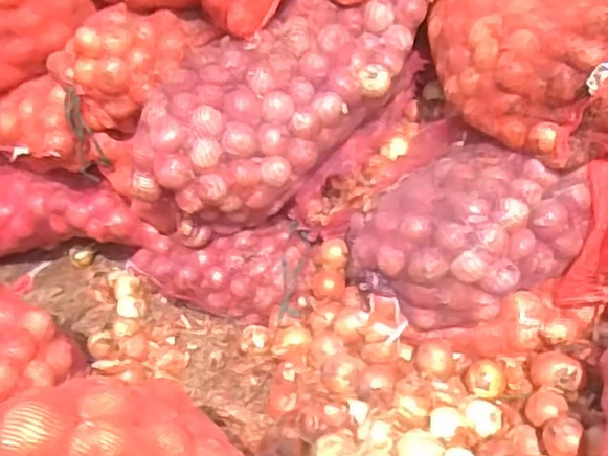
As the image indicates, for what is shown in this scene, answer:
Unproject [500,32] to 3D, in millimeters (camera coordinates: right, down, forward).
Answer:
(375, -372, 1320)

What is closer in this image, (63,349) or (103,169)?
(63,349)

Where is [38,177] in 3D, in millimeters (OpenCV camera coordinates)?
(-641, -122, 1636)

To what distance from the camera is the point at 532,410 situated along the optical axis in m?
1.20

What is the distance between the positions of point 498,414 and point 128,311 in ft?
2.82

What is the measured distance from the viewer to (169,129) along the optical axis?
1299 mm

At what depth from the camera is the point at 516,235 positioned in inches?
47.18

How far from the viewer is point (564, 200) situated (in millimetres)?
1230

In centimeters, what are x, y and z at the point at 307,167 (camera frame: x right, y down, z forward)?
(0.6, -12.1, 137.6)

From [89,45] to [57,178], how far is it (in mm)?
391

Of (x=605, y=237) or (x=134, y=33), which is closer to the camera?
(x=605, y=237)

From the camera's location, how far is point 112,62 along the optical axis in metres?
1.39

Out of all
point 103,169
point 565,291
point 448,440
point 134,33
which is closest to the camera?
point 448,440

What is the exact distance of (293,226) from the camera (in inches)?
58.64

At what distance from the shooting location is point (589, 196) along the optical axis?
4.074 feet

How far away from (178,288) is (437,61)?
0.75m

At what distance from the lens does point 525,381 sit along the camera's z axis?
1224 mm

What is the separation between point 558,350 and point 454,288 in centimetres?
23.6

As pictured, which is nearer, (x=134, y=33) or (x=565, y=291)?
(x=565, y=291)

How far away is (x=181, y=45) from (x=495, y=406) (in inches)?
37.69

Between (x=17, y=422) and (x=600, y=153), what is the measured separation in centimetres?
107.6

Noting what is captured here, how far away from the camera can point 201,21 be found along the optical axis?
1476mm

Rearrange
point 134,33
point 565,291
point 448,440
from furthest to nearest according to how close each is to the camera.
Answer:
1. point 134,33
2. point 565,291
3. point 448,440
